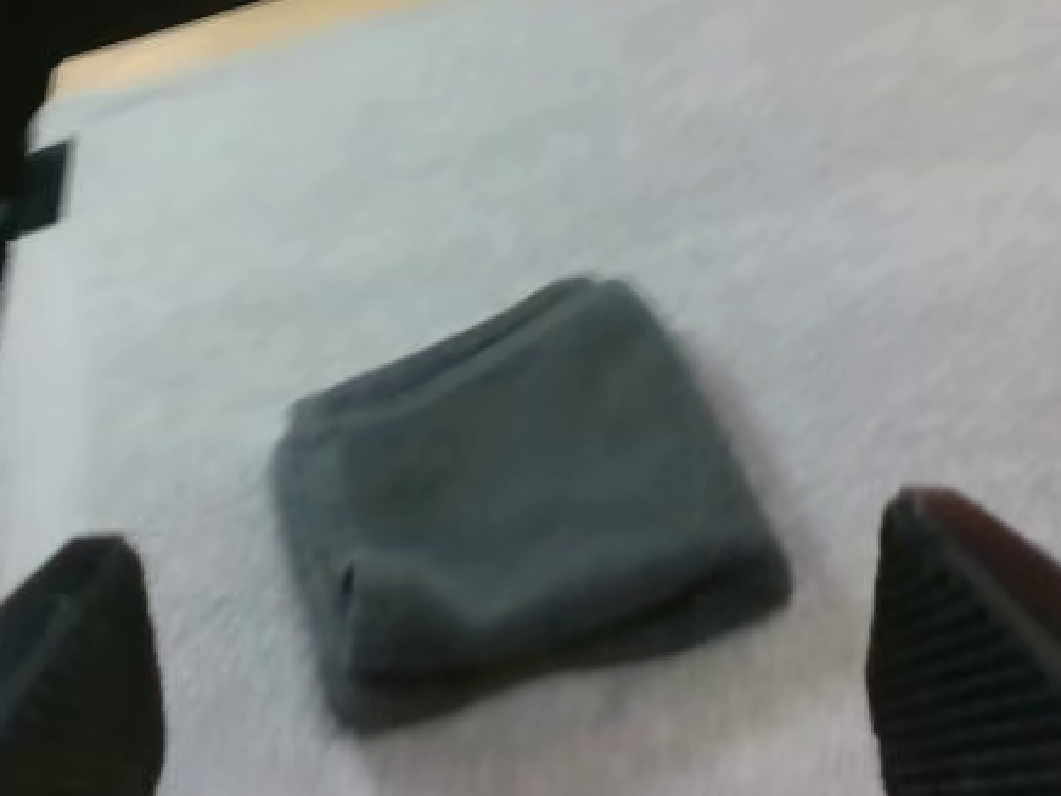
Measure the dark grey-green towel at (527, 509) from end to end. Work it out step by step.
True span: about 15.2 cm
Edge pixels: (308, 613), (713, 422)
Apparent span = sqrt((713 - 308)^2 + (613 - 422)^2) = 448 px
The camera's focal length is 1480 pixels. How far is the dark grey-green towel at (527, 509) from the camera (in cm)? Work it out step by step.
Depth = focal length * true span / apparent span = 1480 * 15.2 / 448 = 50.2 cm
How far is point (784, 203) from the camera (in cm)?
60.5
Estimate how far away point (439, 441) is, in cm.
53.2
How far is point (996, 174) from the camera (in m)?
0.584
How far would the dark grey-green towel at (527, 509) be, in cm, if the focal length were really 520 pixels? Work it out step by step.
Depth = focal length * true span / apparent span = 520 * 15.2 / 448 = 17.6 cm
